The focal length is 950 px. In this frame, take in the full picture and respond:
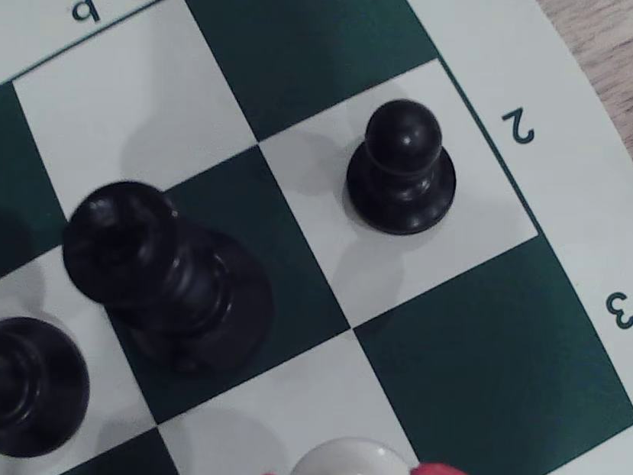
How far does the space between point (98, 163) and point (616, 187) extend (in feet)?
0.303

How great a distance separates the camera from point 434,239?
0.159 m

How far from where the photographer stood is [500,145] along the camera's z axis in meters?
0.162

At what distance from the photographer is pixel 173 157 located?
0.545ft

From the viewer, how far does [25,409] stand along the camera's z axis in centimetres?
14.3

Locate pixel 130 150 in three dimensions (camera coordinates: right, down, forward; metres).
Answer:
(-0.033, -0.016, 0.167)

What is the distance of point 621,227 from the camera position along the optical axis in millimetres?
157

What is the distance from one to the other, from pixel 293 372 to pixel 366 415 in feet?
0.046

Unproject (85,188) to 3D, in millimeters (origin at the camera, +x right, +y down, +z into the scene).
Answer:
(-41, -9, 166)

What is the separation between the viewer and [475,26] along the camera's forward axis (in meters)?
0.168

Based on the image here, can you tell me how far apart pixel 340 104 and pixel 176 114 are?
1.17 inches

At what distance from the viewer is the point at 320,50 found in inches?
6.65

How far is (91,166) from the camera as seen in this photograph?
16.7 cm

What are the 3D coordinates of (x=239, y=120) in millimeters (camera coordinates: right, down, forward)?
(-14, -21, 167)

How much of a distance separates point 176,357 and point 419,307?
1.62 inches

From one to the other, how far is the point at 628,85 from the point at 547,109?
17 millimetres

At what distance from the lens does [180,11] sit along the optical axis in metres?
0.173

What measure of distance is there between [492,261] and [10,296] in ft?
0.280
